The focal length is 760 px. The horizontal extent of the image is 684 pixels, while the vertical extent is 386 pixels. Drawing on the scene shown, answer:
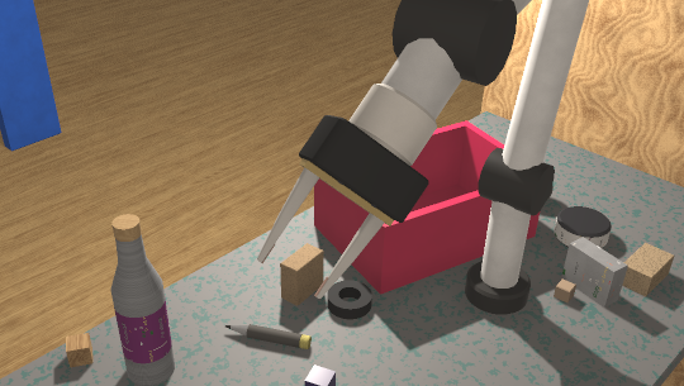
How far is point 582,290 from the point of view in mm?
1115

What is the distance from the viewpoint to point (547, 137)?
96.0cm

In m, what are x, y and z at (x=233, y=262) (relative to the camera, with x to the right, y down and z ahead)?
(-0.166, 0.107, 1.159)

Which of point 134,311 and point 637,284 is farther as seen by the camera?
point 637,284

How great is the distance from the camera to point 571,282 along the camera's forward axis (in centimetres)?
112.8

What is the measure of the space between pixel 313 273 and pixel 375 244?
9.8 cm

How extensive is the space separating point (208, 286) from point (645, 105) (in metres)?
0.836

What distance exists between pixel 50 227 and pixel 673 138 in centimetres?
176.6

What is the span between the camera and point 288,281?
1.064m

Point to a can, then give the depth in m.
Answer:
(582, 225), 1.201 m

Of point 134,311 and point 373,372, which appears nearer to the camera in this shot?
point 134,311

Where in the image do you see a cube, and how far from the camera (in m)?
(319,384), 0.914 m

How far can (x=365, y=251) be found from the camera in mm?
1108

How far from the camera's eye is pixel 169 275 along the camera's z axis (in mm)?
2119

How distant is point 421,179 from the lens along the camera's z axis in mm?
598

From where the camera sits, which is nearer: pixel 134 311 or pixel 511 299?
pixel 134 311

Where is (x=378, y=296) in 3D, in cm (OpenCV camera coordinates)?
(5.3, 15.1, 109.8)

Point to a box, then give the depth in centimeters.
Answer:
(594, 271), 108.3 centimeters

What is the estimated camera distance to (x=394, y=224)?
104.6 centimetres

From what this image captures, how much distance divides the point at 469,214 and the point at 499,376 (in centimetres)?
25.4
